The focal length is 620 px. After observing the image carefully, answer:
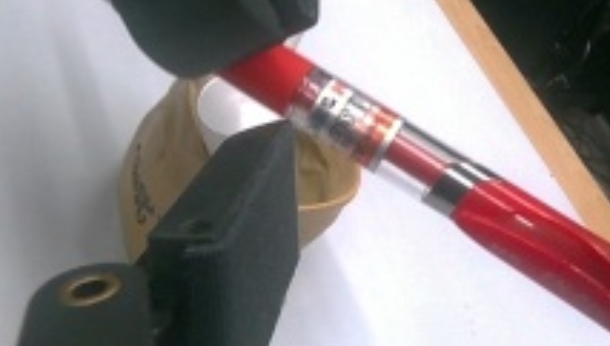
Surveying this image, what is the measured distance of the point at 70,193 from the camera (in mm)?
262

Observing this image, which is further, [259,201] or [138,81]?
[138,81]

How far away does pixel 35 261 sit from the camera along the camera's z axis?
23.9 centimetres

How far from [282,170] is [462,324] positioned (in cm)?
25.4

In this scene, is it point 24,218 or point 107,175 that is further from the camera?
point 107,175

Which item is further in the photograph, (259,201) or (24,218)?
(24,218)

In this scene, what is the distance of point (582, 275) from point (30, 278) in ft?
0.638

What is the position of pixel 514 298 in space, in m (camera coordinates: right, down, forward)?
(0.120, 0.072, 0.349)

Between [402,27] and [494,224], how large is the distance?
0.394 metres

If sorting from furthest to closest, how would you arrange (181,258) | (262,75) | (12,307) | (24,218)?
(24,218) > (12,307) > (262,75) > (181,258)

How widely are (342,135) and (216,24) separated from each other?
0.030 meters

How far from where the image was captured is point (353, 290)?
11.75 inches

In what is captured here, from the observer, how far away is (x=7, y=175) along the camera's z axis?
25.4 cm

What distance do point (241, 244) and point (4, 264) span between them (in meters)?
0.187

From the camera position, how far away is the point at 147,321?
6.2cm

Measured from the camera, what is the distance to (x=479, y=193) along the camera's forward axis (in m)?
0.114

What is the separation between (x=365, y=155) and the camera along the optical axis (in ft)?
0.380

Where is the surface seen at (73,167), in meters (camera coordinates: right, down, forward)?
(-0.092, -0.003, 0.270)

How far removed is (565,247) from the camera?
0.110 metres

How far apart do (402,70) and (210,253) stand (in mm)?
394

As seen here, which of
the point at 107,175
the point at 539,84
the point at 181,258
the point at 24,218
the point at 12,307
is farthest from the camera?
the point at 539,84

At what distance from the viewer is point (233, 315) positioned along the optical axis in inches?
2.79

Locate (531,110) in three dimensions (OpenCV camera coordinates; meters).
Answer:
(0.209, -0.058, 0.550)
